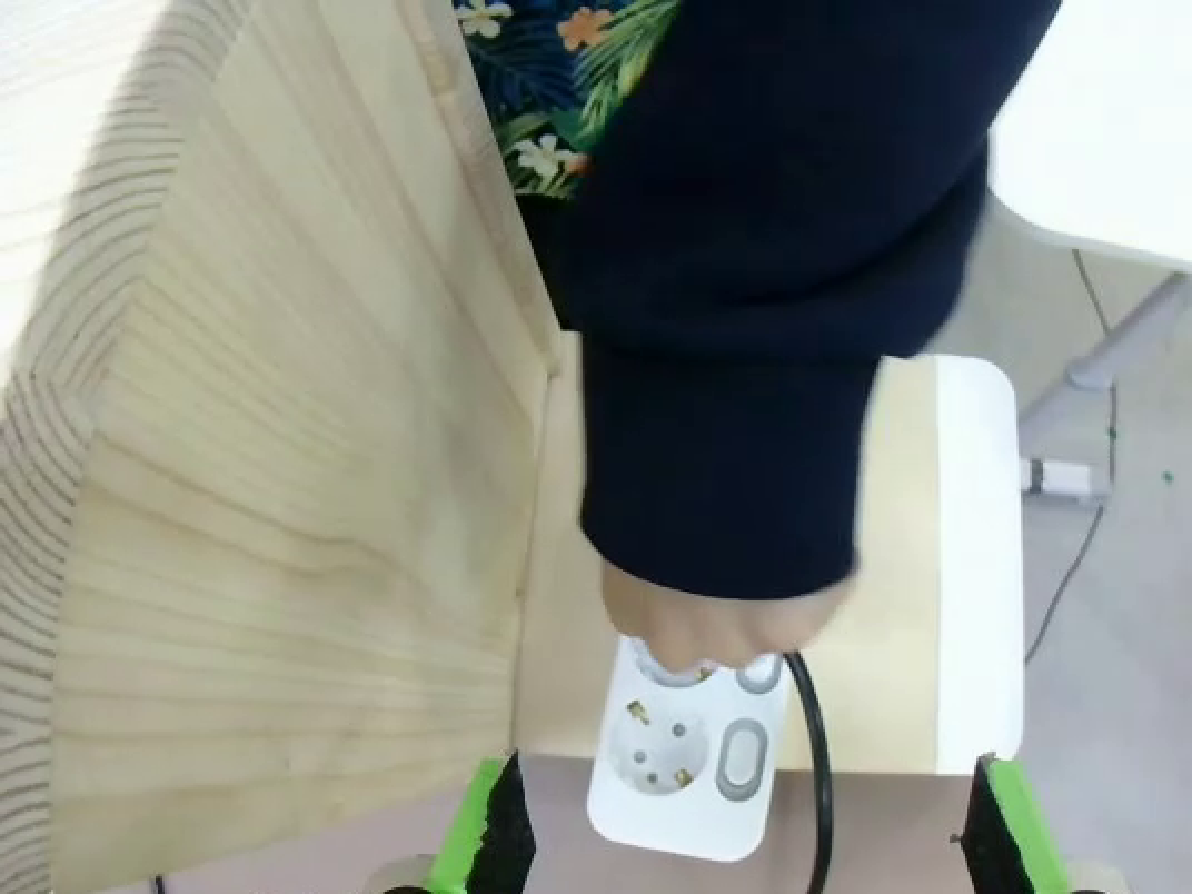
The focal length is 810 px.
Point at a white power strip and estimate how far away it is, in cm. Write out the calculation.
Location: (690, 743)
Opposite edges: (600, 734), (774, 763)
Size in pixels = sqrt((774 - 600)**2 + (763 - 734)**2) = 176 px
Actual size ~ 6.7 cm
Depth = focal length * actual size / size in pixels = 810 * 6.7 / 176 = 30.8 cm
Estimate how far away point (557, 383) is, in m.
0.370
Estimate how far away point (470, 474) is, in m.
0.254
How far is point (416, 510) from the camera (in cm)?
20.8
